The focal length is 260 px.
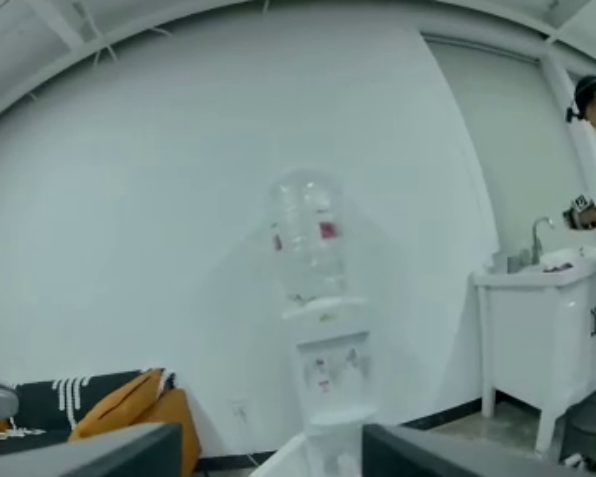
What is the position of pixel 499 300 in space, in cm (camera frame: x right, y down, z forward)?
(99.6, 25.0, 109.2)

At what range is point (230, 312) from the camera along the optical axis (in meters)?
1.146

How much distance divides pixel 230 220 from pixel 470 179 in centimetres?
132.4

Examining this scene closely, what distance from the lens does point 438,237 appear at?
1.285 meters

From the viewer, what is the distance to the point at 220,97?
53.32 inches

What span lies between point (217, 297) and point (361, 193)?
0.869 m

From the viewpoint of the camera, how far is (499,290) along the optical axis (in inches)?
42.98

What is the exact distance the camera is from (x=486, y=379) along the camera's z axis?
112.2 cm

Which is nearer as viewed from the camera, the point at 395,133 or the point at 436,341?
the point at 436,341

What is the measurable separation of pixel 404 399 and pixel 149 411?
1230mm

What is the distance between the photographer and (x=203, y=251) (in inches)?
46.98

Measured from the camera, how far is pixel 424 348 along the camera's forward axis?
3.864 ft

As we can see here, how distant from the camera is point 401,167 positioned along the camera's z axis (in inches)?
52.67

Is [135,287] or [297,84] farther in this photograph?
[297,84]

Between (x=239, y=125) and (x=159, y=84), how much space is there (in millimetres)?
620

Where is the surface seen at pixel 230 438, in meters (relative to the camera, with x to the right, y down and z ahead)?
(-0.327, 1.016, 1.026)

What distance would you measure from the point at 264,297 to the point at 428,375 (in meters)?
0.942

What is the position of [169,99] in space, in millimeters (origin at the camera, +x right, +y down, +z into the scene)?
(-704, -836, 1346)

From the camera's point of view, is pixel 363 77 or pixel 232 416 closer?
pixel 232 416

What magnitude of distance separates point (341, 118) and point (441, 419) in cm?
170.9

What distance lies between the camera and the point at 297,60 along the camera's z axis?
1.427 metres
